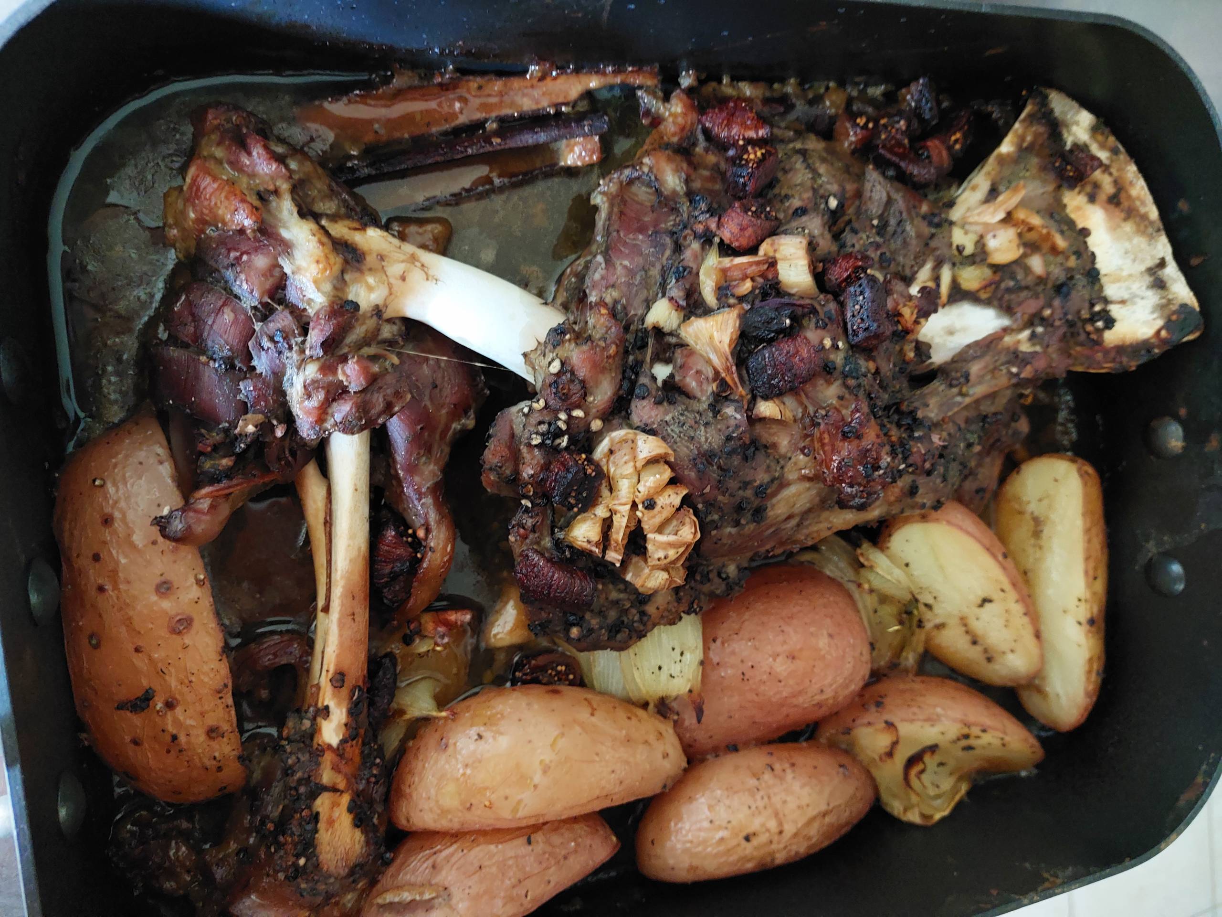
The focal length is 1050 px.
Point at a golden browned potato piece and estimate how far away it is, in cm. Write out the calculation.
Location: (143, 623)
Edge pixels: (103, 435), (184, 798)
Span in the image = sqrt((184 - 103)^2 + (798 - 435)^2) = 372 px
Actual span: about 10.4 cm
Depth = focal length * actual span / span in the image = 1050 * 10.4 / 372 = 29.4 cm
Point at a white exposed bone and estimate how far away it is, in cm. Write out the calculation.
Location: (339, 640)
Edge pixels: (335, 874), (342, 434)
Span in the image = sqrt((342 - 335)^2 + (874 - 434)^2) = 440 px
Actual span: about 12.7 cm
Depth = focal length * actual span / span in the image = 1050 * 12.7 / 440 = 30.3 cm
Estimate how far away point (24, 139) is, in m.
0.295
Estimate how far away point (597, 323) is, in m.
0.291
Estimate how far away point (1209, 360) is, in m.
0.342
